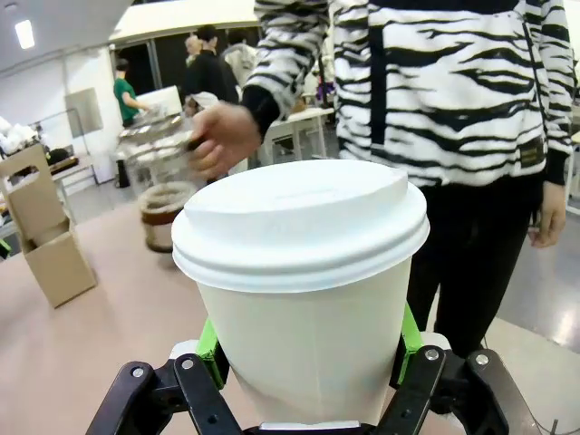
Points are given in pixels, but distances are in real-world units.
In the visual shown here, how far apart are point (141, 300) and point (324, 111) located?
1735mm

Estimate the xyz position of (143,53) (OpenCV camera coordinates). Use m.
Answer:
(-2.860, -3.347, 5.393)

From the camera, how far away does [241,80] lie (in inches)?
118.88

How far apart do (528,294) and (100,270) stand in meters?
1.773

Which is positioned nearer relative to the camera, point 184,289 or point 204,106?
point 184,289

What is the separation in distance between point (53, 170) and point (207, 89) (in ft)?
4.934

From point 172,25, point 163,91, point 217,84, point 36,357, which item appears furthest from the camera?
point 172,25

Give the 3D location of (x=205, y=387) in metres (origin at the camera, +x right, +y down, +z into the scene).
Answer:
(-0.026, 0.049, 0.090)

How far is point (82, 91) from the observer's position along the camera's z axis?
15.788 feet

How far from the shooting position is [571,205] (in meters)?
1.984

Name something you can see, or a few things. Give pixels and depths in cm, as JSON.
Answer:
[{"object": "drink", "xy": [164, 204], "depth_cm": 39.5}]

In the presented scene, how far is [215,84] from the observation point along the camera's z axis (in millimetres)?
2629

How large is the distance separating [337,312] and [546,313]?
168.3 cm

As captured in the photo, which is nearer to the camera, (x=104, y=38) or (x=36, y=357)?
(x=36, y=357)

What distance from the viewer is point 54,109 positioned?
14.838 ft

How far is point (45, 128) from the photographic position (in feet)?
14.734

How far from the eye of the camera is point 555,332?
1.069m

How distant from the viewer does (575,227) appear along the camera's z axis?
1.721 m
